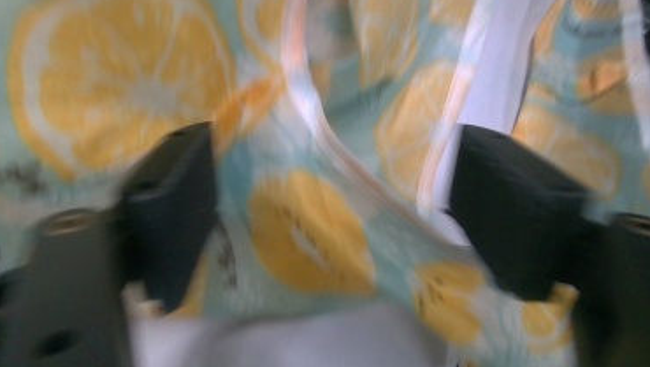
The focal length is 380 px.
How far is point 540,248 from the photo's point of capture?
0.083m

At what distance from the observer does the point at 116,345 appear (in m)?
0.052

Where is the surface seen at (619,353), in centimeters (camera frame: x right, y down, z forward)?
(4.2, 2.4, 5.5)

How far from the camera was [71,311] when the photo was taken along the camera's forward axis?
57 mm

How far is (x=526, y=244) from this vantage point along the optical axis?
3.33 inches

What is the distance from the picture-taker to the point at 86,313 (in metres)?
0.057

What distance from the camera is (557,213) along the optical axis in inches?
3.15

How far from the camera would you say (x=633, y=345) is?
5.5cm

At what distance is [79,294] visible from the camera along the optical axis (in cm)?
6.0

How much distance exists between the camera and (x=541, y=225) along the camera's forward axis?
8.2cm
